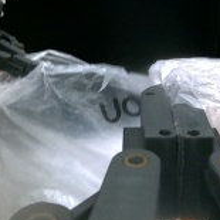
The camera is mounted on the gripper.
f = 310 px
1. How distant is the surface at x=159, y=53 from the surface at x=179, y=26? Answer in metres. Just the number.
0.18
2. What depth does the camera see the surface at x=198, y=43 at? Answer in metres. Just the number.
1.69
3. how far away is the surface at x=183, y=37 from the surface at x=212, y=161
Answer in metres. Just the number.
1.67
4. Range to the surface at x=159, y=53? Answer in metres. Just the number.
1.64
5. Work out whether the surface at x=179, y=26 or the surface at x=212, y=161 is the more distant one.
surface at x=179, y=26
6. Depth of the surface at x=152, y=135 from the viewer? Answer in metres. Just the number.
0.08
